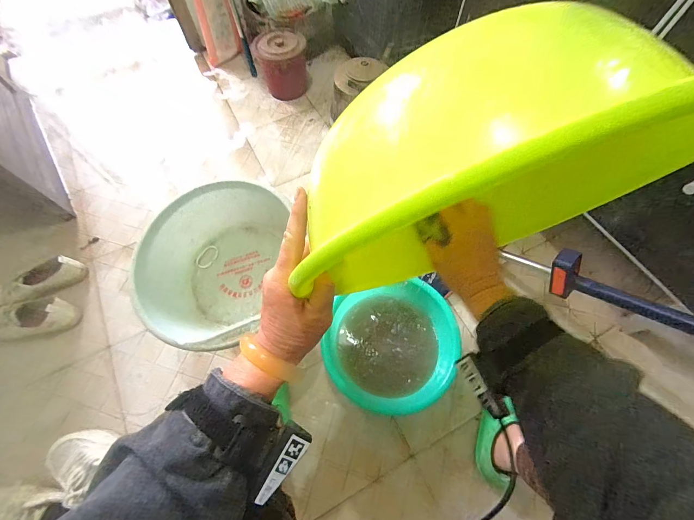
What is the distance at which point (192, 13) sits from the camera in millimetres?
1325

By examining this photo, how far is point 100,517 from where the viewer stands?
0.219 metres

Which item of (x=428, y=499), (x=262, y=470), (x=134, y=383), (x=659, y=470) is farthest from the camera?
(x=134, y=383)

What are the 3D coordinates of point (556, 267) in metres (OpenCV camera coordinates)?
(0.536, 0.019, 0.795)

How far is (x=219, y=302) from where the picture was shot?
27.06 inches

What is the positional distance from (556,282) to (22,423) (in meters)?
1.430

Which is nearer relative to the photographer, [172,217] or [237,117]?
[172,217]

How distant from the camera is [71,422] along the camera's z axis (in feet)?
2.630

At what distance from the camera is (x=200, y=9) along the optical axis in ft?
4.054

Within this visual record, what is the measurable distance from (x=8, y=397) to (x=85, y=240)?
471mm

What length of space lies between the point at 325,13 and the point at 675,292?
160.5 centimetres

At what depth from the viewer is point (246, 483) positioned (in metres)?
0.271

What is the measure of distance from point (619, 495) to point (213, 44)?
177.4 cm

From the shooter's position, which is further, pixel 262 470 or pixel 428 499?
pixel 428 499

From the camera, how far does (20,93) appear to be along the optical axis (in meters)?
1.241

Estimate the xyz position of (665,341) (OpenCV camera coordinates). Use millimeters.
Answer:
(922, 237, 894)

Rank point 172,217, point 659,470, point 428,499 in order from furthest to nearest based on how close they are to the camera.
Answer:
point 428,499, point 172,217, point 659,470

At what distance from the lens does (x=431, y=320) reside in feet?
2.812

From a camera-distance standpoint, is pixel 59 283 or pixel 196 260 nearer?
pixel 196 260

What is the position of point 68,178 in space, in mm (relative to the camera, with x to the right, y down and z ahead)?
(-1018, -299, 1139)

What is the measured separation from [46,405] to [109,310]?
0.877 feet

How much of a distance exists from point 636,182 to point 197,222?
739 millimetres

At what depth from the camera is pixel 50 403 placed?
807 mm
